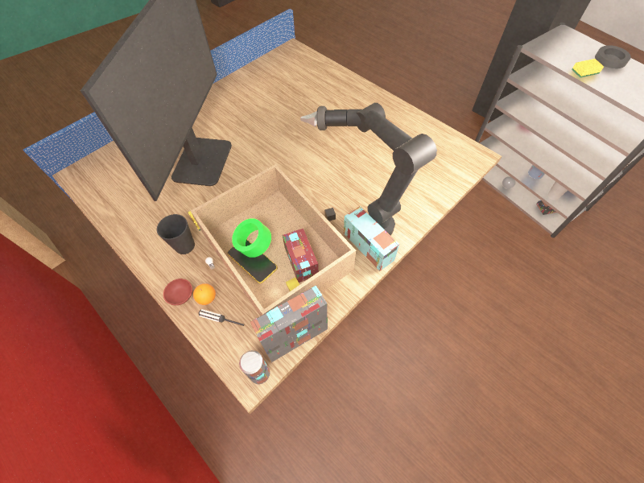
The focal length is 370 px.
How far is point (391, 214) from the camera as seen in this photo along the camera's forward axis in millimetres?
1067

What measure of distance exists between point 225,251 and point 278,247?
165 mm

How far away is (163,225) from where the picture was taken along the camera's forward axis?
1084mm

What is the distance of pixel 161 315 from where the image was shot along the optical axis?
1680 millimetres

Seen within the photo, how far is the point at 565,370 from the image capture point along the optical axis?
1523 millimetres

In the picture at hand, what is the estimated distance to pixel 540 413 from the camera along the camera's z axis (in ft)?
4.732

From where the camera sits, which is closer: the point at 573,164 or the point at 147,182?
the point at 147,182

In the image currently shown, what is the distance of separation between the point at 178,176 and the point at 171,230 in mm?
267

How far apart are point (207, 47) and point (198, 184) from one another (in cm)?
46.9

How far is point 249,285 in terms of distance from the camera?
42.47 inches

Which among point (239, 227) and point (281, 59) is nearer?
point (239, 227)

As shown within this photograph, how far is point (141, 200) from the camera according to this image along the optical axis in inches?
49.33

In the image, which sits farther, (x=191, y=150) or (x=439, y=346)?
(x=439, y=346)

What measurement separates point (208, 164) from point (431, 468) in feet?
4.525

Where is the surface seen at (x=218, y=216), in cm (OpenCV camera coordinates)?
(-32.7, -8.0, 115.8)

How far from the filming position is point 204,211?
1.104 m

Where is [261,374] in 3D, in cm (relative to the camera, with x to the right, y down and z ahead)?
(-14.4, 31.5, 86.8)
